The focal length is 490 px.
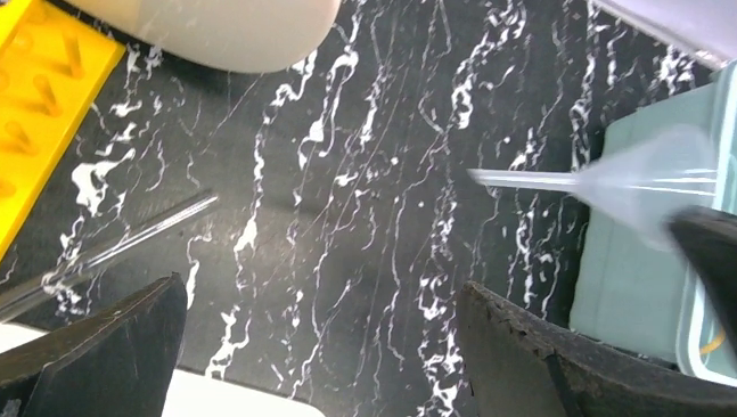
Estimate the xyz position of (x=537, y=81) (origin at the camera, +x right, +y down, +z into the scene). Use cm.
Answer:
(18.0, -13.6, 55.2)

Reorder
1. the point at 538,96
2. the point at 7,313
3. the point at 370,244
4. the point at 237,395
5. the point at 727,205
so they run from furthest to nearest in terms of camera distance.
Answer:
the point at 727,205 > the point at 538,96 > the point at 370,244 > the point at 237,395 > the point at 7,313

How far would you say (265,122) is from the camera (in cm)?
41.4

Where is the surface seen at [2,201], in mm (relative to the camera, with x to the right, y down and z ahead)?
(-249, -5, 312)

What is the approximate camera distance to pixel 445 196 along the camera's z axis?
0.490 meters

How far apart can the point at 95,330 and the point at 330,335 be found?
343 millimetres

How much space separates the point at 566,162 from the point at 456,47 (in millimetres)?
179

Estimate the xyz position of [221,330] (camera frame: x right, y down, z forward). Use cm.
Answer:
(-11.9, 9.9, 38.5)

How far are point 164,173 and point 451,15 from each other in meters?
0.322

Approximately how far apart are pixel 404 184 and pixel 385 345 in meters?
0.151

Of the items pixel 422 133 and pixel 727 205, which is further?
pixel 727 205

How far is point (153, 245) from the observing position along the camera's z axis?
14.45 inches

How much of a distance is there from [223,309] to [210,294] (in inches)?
0.65

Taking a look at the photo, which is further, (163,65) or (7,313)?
(163,65)

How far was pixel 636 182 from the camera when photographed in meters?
0.247

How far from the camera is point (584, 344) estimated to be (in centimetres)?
9.8

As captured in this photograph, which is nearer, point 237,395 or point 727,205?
point 237,395

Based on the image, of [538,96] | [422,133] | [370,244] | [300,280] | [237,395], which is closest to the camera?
[237,395]

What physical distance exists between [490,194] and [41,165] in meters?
0.399

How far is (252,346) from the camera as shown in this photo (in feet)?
1.297

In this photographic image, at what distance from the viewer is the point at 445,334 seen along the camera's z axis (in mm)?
479

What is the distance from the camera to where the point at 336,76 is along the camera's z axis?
44.7 centimetres

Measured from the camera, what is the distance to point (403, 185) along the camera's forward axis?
0.470 meters
